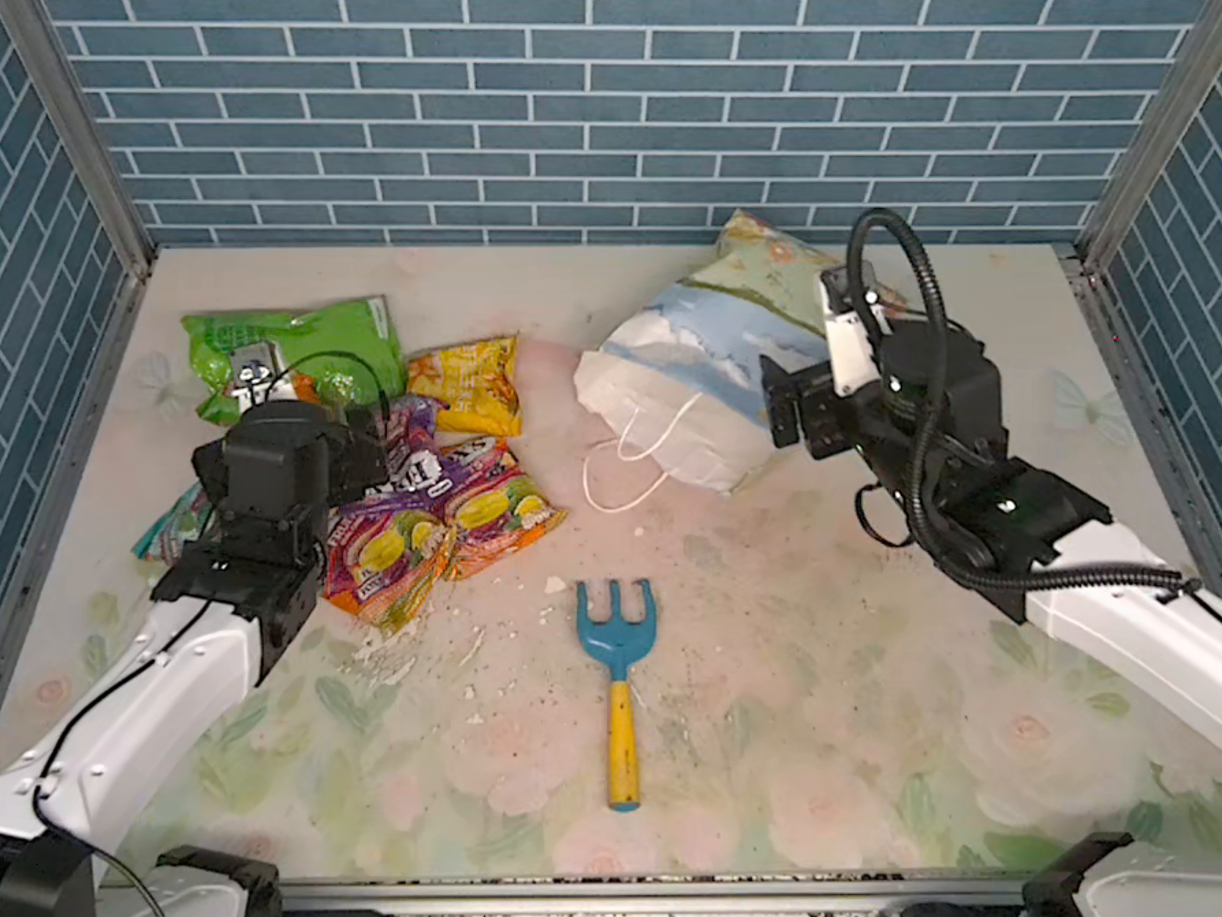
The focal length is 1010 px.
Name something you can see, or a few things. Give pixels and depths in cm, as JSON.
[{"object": "blue yellow toy rake", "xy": [619, 642], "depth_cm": 89.8}]
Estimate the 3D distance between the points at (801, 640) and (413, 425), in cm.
41.6
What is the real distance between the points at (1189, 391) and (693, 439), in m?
0.555
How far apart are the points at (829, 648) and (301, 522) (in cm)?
50.3
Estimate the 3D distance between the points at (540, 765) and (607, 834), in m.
0.077
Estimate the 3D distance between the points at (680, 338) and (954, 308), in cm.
41.0
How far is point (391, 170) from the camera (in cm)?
120.7
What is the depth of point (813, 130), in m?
1.150
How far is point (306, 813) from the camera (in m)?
0.827
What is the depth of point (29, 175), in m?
1.068
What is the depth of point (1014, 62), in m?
1.083
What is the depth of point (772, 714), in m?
0.879
